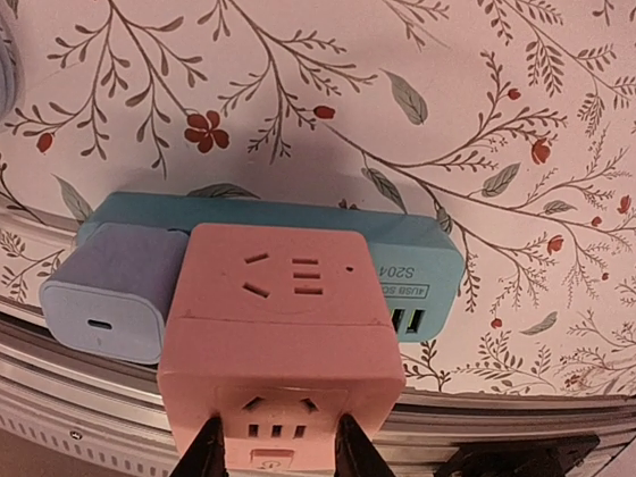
Let me know if the teal power strip at x=420, y=265 or the pink plug at x=281, y=344 is nearer to the fingertips.

The pink plug.

